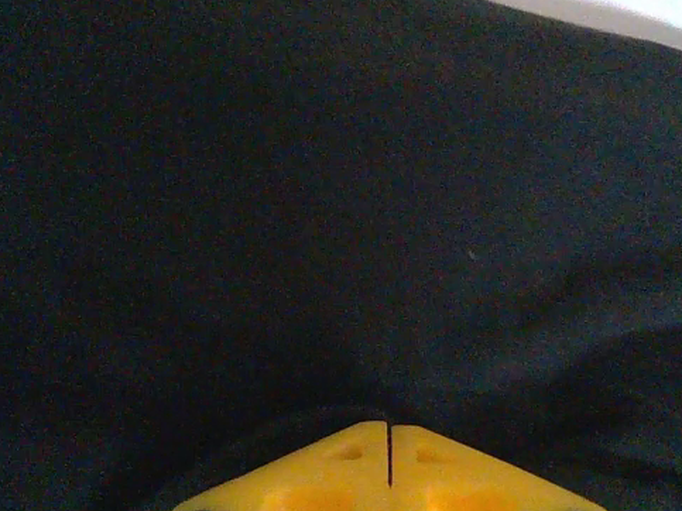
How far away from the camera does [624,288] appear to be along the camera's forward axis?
0.467 feet

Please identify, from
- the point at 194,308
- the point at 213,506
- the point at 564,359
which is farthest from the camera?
the point at 564,359

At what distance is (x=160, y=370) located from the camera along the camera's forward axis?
0.109m

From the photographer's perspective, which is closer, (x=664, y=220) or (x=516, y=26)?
(x=516, y=26)

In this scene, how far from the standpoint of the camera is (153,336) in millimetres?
109

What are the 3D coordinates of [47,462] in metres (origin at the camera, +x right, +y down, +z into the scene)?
(-0.053, 0.037, 0.104)

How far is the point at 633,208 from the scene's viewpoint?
0.146m

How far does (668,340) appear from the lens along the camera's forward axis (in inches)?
5.79

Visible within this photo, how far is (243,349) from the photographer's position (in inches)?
4.48

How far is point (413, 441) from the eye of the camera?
83 millimetres

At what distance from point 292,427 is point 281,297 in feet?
0.087

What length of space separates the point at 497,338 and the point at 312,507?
0.236 ft

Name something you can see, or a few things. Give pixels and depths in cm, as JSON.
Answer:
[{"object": "black cloth", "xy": [353, 191], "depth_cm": 12.0}]

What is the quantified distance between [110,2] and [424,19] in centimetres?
6.3

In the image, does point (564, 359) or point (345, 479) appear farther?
point (564, 359)

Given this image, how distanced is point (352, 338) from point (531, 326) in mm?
45

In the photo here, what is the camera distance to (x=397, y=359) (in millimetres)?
124

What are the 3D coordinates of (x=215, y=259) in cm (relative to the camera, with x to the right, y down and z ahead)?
(-2.5, 0.1, 11.2)
